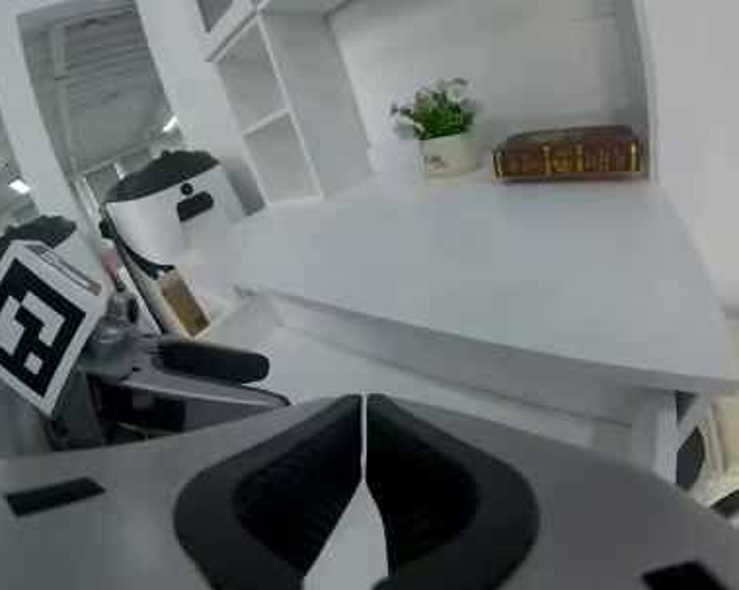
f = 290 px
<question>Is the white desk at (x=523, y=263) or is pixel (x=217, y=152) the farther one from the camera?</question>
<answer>Pixel (x=217, y=152)</answer>
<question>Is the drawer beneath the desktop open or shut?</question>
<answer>It is open.</answer>
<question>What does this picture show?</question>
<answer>A gripper's dark jaws point toward a white desk holding a small potted plant and a thick brown book with gold decoration, with other robotic equipment off to the left.</answer>
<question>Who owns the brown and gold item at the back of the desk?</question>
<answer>The photo can't tell us who owns it.</answer>
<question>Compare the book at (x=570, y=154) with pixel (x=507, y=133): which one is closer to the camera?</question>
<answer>The book at (x=570, y=154)</answer>
